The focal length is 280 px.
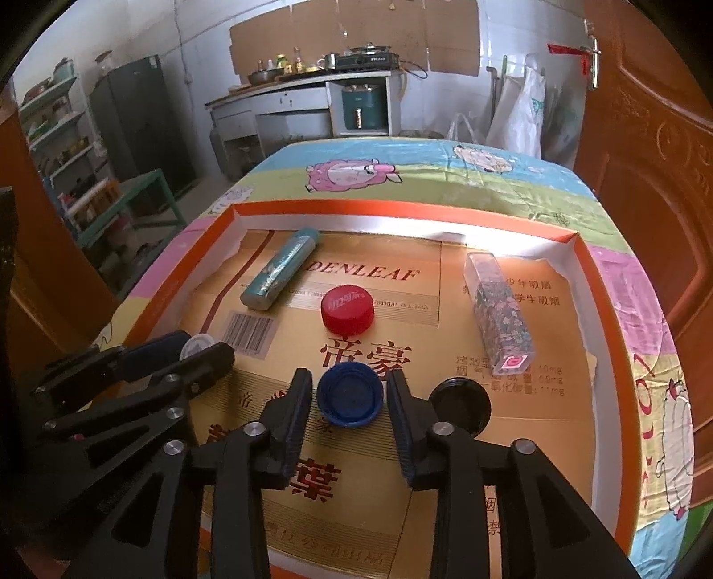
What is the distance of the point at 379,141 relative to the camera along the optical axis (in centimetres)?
39.7

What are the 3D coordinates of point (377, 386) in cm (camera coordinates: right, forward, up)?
(1.1, 11.7, -3.6)

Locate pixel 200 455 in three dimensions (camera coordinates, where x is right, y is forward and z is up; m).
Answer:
(-0.044, 0.062, -0.044)

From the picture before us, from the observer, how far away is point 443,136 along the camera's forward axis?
58.22 inches

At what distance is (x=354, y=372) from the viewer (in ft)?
0.397

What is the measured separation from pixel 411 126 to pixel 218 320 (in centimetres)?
190.4

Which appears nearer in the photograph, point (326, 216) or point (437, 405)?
point (437, 405)

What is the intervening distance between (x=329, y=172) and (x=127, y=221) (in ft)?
6.329

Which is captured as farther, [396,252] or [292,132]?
[292,132]

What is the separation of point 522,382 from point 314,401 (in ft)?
0.362

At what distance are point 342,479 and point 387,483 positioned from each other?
0.067 ft

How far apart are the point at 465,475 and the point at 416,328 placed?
104mm

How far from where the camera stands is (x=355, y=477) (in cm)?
10.7

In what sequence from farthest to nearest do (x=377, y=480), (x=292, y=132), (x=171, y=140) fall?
1. (x=171, y=140)
2. (x=292, y=132)
3. (x=377, y=480)

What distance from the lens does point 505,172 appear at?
0.979 ft

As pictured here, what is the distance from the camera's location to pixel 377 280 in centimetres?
18.3

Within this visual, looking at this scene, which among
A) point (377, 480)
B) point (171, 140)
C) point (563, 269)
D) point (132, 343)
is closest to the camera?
point (377, 480)

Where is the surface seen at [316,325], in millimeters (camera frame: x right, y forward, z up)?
(-21, 161, -12)

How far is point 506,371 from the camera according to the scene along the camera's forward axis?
12.1 centimetres

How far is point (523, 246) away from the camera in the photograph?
177 millimetres

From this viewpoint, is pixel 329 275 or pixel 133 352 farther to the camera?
pixel 329 275

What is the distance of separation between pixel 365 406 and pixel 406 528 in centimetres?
6.2

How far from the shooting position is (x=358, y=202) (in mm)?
198
